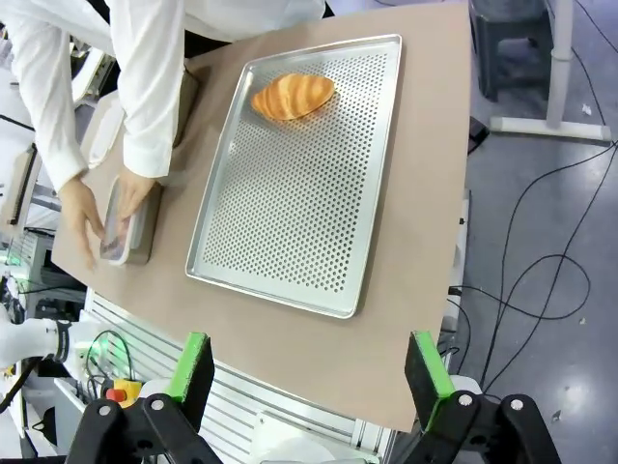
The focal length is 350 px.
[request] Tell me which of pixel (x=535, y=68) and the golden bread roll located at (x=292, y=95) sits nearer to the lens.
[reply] the golden bread roll located at (x=292, y=95)
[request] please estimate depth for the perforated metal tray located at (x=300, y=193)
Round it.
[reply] 48 centimeters
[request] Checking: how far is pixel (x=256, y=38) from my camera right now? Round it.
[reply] 63 centimeters
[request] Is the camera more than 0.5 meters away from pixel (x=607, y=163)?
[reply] yes
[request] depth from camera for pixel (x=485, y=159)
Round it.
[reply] 118 centimeters
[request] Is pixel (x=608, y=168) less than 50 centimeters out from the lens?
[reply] no
